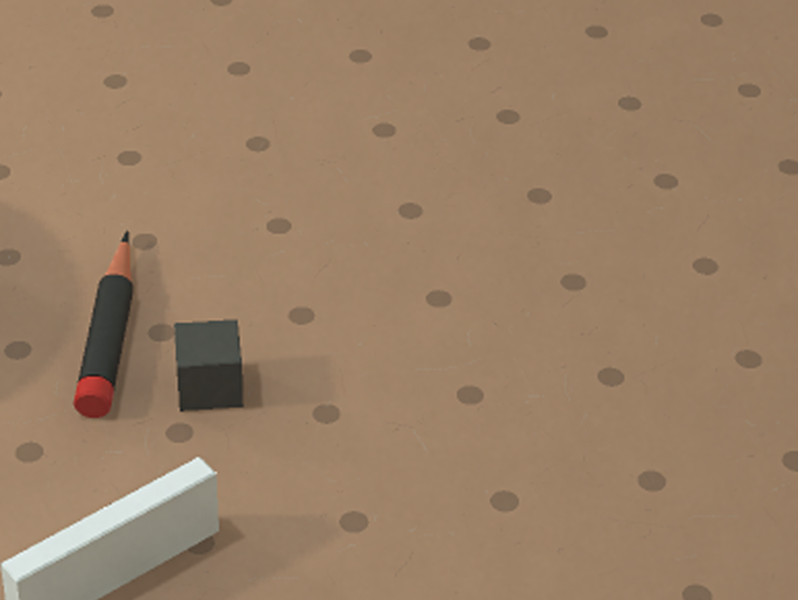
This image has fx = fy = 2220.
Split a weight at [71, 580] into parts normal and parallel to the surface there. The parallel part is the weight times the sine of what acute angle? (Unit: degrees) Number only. 90
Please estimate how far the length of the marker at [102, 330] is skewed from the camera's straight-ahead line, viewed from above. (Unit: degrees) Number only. 1
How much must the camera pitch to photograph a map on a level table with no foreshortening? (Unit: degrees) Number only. 48
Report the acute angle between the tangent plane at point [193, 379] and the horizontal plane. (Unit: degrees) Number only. 90
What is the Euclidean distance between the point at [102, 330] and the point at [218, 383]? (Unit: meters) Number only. 0.057
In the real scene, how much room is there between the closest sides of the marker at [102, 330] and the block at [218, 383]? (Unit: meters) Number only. 0.022
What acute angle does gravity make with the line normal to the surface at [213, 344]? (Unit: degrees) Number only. 0
